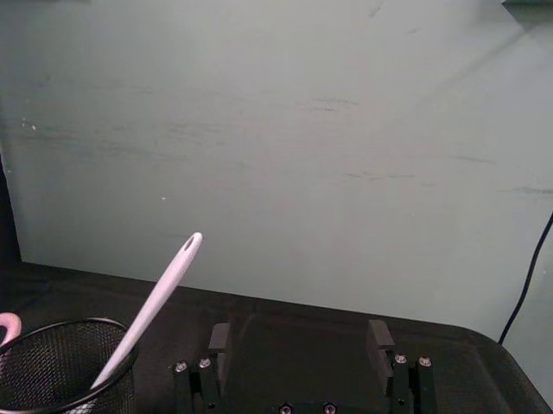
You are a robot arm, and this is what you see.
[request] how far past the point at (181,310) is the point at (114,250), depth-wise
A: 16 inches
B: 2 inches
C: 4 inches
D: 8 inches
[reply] A
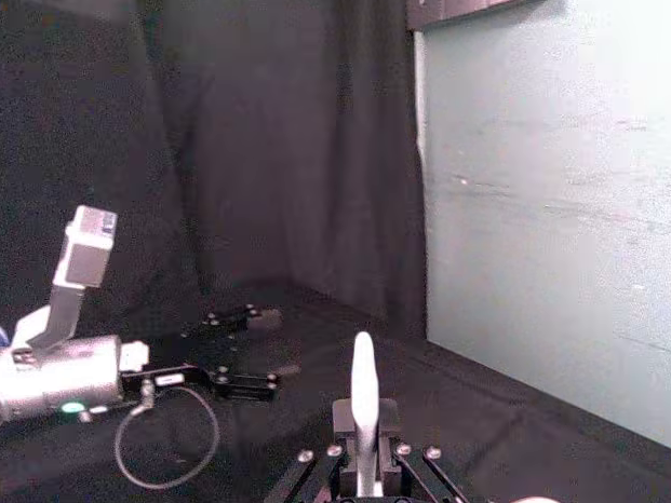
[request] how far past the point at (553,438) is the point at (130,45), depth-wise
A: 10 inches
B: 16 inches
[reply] A
